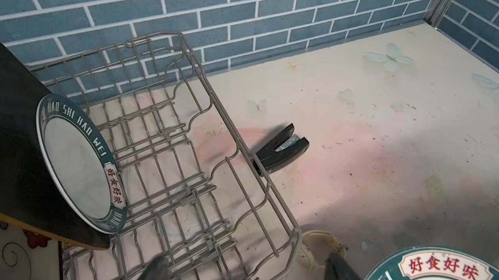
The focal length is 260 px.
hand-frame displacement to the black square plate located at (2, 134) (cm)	left 23.6, then down 4.7, then forward 15.4
